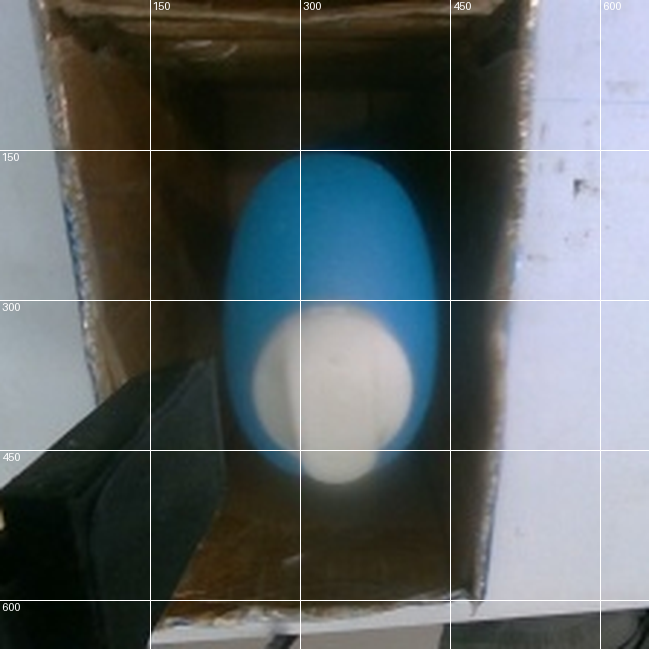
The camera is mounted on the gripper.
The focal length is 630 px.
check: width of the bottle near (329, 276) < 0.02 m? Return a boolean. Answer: false
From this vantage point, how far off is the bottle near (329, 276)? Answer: 0.139 m
